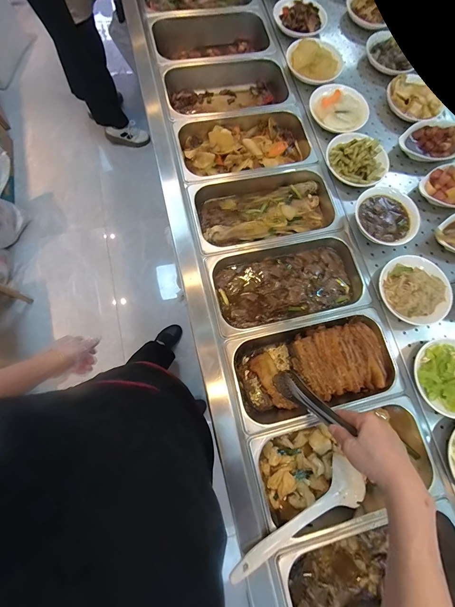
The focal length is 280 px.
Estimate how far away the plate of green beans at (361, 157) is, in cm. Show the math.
Edges: (325, 160), (389, 160)
Actual size ≈ 14.3 cm
Size in pixels = 389 − 325 = 64 px
Distance = focal length × actual size / size in pixels = 280 × 14.3 / 64 = 62.6 cm
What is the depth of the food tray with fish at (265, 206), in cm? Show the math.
Edges: (198, 222), (328, 192)
Actual size ≈ 29.8 cm
Size in pixels = √((328 − 198)² + (222 − 192)²) = 133 px
Distance = focal length × actual size / size in pixels = 280 × 29.8 / 133 = 62.7 cm
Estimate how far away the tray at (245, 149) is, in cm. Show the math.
Edges: (176, 152), (309, 136)
Actual size ≈ 32.0 cm
Size in pixels = √((309 − 176)² + (152 − 136)²) = 134 px
Distance = focal length × actual size / size in pixels = 280 × 32.0 / 134 = 66.9 cm
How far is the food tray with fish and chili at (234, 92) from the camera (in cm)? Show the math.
Edges: (165, 95), (286, 80)
Actual size ≈ 31.5 cm
Size in pixels = √((286 − 165)² + (95 − 80)²) = 122 px
Distance = focal length × actual size / size in pixels = 280 × 31.5 / 122 = 72.3 cm
